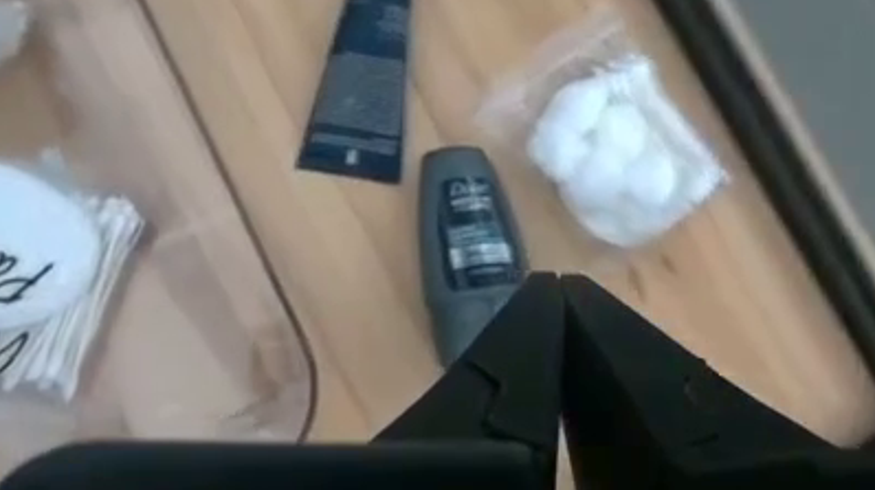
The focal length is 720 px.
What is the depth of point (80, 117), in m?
0.304
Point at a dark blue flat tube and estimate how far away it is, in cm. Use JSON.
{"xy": [366, 91], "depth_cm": 31.9}
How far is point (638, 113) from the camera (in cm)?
34.4
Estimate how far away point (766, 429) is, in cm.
6.0
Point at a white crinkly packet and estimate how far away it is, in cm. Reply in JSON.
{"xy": [612, 159], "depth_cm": 33.5}
